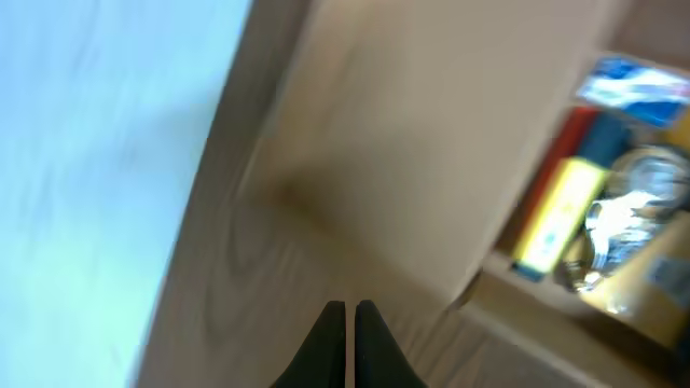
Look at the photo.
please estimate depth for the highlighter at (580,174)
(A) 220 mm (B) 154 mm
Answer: (A) 220 mm
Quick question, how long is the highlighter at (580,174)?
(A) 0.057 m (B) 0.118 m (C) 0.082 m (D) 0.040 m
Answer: (B) 0.118 m
